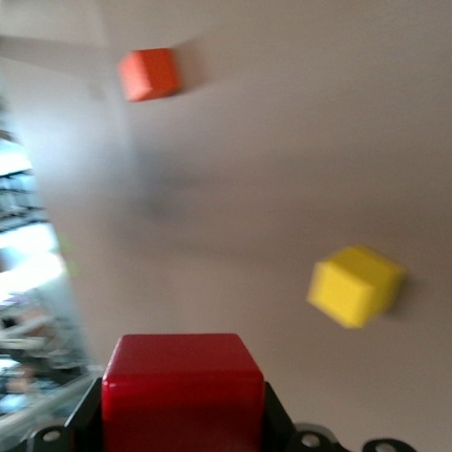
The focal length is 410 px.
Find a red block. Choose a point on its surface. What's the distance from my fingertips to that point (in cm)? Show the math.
Where the fingertips would meet: at (187, 401), depth ≈ 16.4 cm
Red block: at (183, 395), depth ≈ 12.3 cm
Forward = object depth − fingertip depth = 12.3 − 16.4 = -4.1 cm
Right of the fingertips ≈ 0.1 cm
Down from the fingertips ≈ -1.7 cm
Total distance = √(forward² + right² + down²) = √((-4.1)² + 0.1² + (-1.7)²) = 4.4 cm
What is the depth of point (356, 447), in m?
0.471
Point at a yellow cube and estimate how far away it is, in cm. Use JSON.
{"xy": [354, 285], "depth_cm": 33.7}
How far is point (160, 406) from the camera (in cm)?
12.2
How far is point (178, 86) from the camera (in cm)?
51.8
